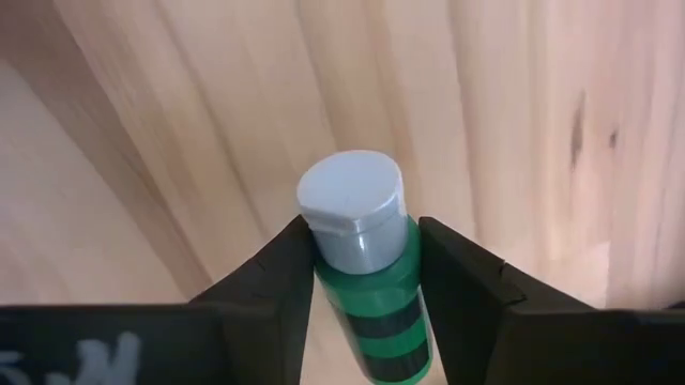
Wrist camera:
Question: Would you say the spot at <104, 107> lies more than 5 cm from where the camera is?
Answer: Yes.

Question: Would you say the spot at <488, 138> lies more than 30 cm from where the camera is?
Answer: No.

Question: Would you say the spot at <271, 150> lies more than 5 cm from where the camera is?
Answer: Yes.

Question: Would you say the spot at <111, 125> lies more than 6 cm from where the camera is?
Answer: Yes.

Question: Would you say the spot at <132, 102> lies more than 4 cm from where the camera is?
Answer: Yes.

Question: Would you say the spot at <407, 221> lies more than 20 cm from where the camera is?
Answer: No.

